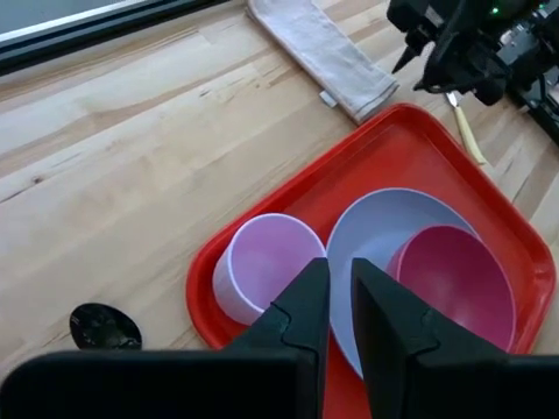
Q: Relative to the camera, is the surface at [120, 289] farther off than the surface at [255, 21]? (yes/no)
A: No
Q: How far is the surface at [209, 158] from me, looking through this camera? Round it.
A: ~43 centimetres
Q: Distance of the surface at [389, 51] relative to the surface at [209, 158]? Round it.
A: ~38 centimetres
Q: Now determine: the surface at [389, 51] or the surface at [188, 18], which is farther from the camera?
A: The surface at [389, 51]
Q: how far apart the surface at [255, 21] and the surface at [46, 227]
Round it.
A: ~38 centimetres
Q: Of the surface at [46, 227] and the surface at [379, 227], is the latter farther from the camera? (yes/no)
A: Yes
